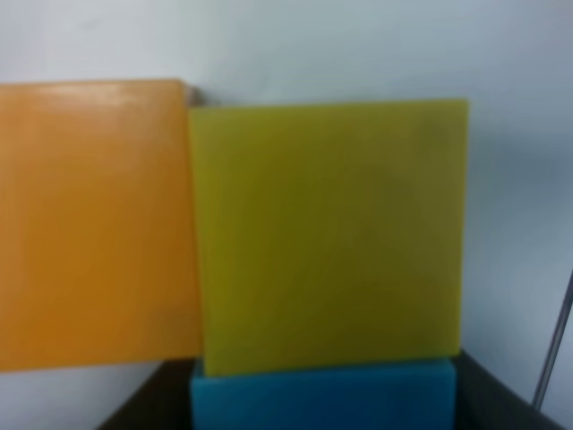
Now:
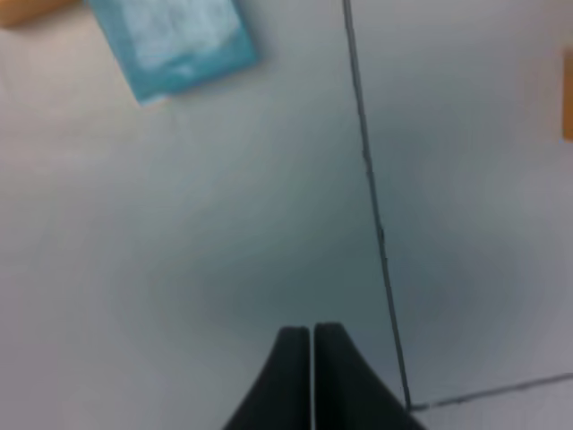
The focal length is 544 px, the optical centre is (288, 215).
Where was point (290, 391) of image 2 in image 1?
on the gripper
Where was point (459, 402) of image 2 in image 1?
out of view
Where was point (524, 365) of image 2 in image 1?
out of view
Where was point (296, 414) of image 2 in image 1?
on the gripper
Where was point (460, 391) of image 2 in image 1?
out of view
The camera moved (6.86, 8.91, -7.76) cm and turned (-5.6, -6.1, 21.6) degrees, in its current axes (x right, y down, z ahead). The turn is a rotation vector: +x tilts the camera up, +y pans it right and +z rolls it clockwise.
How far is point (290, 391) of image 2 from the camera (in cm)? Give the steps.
Same point in image 1: it moves with the camera, so can't triangulate
Estimated depth ≈ 8.8 cm
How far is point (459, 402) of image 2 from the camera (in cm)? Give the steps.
Same point in image 1: out of view, so can't triangulate
Estimated depth ≈ 26.8 cm
